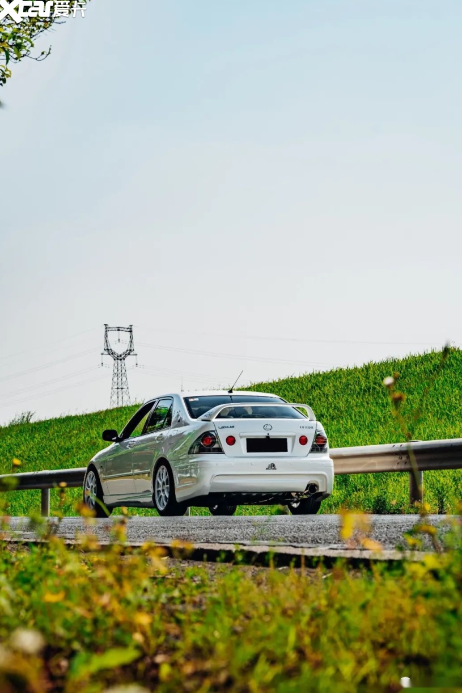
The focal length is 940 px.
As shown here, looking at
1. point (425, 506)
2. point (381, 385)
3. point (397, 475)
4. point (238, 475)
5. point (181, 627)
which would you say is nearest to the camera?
point (181, 627)

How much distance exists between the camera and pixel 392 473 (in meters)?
16.4

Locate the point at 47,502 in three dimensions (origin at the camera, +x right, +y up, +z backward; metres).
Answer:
(-3.53, -3.00, -18.05)

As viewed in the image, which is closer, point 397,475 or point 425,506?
point 425,506

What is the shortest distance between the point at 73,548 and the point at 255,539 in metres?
1.29

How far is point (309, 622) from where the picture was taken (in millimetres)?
3669

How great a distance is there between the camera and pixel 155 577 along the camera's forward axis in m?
5.03

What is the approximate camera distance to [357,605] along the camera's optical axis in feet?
12.0

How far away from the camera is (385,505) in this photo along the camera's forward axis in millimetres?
12346

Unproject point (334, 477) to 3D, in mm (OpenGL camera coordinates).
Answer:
(1911, -2418, -17253)

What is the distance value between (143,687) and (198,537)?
4.61 meters

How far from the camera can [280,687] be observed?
9.21ft

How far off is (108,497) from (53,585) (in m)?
10.1

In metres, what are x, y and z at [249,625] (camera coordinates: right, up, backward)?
(0.07, -1.06, -3.56)

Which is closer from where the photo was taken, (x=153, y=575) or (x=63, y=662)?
(x=63, y=662)

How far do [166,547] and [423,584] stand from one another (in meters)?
2.66

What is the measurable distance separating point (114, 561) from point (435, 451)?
7.88m

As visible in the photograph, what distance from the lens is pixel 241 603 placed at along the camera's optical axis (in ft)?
13.2

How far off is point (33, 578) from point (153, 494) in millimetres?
7924

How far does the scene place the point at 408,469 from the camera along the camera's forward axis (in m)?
11.9

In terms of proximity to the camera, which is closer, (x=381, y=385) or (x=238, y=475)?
(x=238, y=475)

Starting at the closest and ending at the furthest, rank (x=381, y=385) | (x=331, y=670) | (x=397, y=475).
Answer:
(x=331, y=670) < (x=397, y=475) < (x=381, y=385)

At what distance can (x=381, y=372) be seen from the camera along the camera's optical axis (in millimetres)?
32409
